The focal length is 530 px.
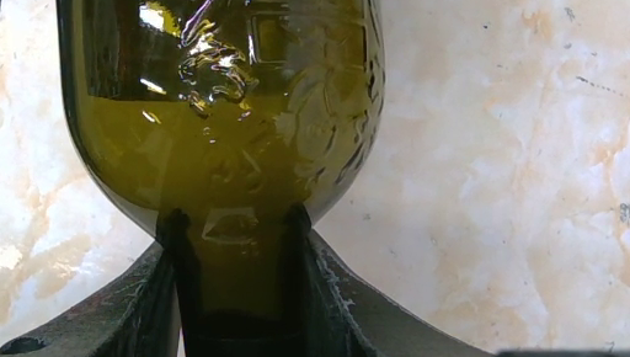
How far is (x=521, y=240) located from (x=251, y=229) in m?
0.148

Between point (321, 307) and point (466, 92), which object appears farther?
point (466, 92)

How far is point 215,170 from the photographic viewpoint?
0.366 feet

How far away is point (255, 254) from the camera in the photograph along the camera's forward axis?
4.74 inches

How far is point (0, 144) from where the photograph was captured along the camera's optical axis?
188 millimetres

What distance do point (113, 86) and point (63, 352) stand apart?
64mm

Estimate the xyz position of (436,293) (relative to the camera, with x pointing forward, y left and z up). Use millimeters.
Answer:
(223, -48, -47)

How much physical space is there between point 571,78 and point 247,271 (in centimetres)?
17.4

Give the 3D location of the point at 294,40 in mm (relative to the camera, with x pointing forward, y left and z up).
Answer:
(112, 5, 29)

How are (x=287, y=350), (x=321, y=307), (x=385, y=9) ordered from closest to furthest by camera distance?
1. (x=321, y=307)
2. (x=287, y=350)
3. (x=385, y=9)

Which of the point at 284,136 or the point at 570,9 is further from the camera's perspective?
the point at 570,9

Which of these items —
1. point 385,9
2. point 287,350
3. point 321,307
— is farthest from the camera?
point 385,9

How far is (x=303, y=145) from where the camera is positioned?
0.379 feet

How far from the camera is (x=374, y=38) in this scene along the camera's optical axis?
0.128 metres

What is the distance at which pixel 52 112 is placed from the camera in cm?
19.1

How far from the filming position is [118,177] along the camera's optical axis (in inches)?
4.60

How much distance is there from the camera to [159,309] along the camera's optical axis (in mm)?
98

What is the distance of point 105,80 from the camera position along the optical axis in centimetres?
11.2

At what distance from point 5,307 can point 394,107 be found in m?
0.170

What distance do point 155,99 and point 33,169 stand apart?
0.110 meters

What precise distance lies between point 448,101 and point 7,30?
0.173 m

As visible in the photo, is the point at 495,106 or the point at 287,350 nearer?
the point at 287,350

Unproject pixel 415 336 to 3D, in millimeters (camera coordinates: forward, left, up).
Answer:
(81, -15, -23)
